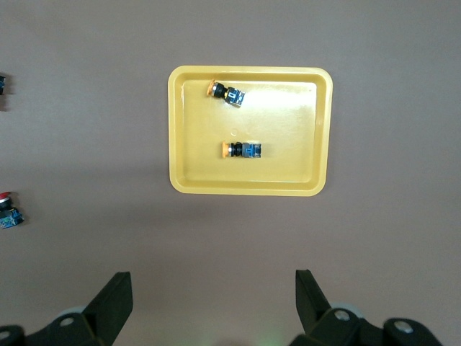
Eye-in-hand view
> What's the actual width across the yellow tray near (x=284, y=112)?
~33cm.
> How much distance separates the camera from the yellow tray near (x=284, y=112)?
~59cm.
